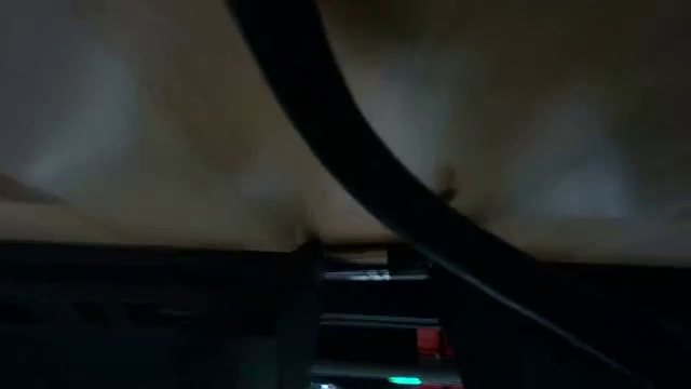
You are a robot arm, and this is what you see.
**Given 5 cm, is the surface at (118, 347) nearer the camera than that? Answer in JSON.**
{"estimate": true}

